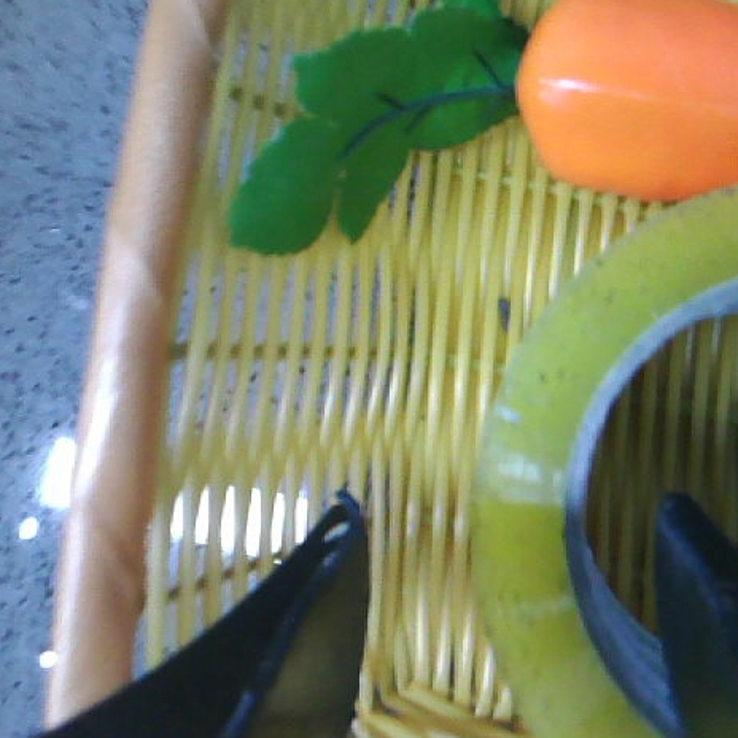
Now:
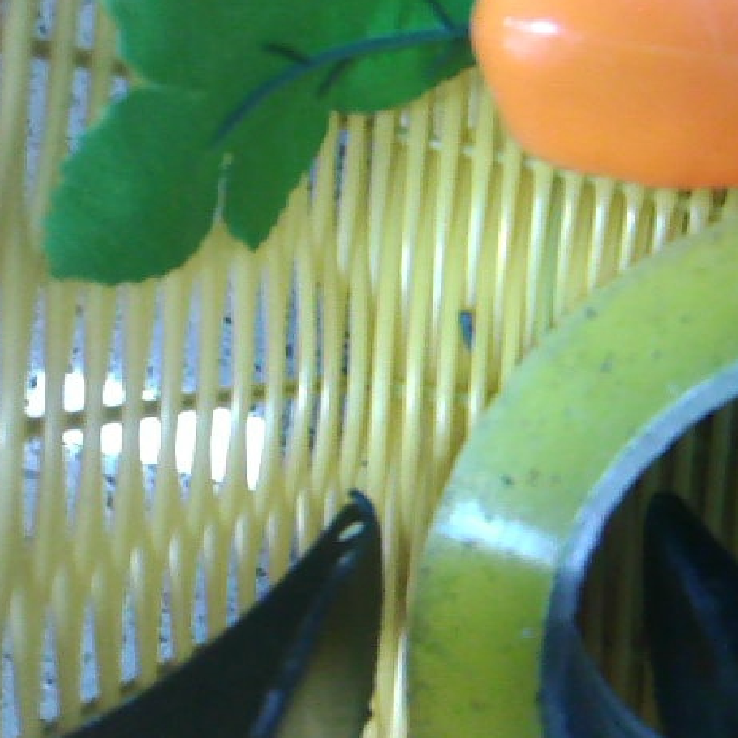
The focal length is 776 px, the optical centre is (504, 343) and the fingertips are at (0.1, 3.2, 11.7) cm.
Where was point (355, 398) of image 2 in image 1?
[418, 365]
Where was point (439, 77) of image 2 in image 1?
[489, 123]
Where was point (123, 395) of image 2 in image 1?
[266, 338]
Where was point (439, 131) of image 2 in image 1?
[486, 165]
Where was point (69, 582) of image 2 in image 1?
[221, 472]
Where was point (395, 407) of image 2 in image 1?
[448, 374]
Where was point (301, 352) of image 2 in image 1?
[381, 326]
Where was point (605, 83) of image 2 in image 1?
[608, 119]
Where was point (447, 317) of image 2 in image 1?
[490, 304]
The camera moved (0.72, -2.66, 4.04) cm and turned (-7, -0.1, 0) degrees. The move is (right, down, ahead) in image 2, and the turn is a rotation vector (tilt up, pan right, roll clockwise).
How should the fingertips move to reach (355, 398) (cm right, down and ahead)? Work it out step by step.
Same point in image 1: (418, 365)
Lens distortion: small
With the camera's turn undone = (418, 365) rotated by (7, 0.1, 0) degrees = (419, 270)
Shift in y = 270 - 398 = -128 px
Pixels from centre = 270 - 343 = -73 px
Depth = (focal length * move down - pixels from centre * move ahead) / shift = (776 * (-2.66) - (-73) * 4.04) / (-128) = (-2064.16 - (-294.92)) / (-128) = -1769.24 / (-128) = 13.8 cm
Right of the camera = (x - centre x) * depth / focal length = (355 - 504) * 13.8 / 776 = -2.6 cm
Down from the camera = (y - centre y) * depth / focal length = (398 - 343) * 13.8 / 776 = 1.0 cm
From the fingertips = (right, down, depth) - fingertips = (-2.6, 1.0, 13.8) - (0.1, 3.2, 11.7) = (-2.7, -2.2, 2.1) cm
Between the fingers? no
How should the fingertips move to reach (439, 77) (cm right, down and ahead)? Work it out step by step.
Same point in image 1: (489, 123)
Lens distortion: small
With the camera's turn undone = (489, 123) rotated by (7, 0.1, 0) degrees = (490, 16)
Shift in y = 16 - 77 = -61 px
Pixels from centre = 16 - 343 = -327 px
Depth = (focal length * move down - pixels from centre * move ahead) / shift = (776 * (-2.66) - (-327) * 4.04) / (-61) = (-2064.16 - (-1321.08)) / (-61) = -743.08 / (-61) = 12.2 cm
Right of the camera = (x - centre x) * depth / focal length = (439 - 504) * 12.2 / 776 = -1.0 cm
Down from the camera = (y - centre y) * depth / focal length = (77 - 343) * 12.2 / 776 = -4.2 cm
From the fingertips = (right, down, depth) - fingertips = (-1.0, -4.2, 12.2) - (0.1, 3.2, 11.7) = (-1.1, -7.4, 0.5) cm
Between the fingers? no
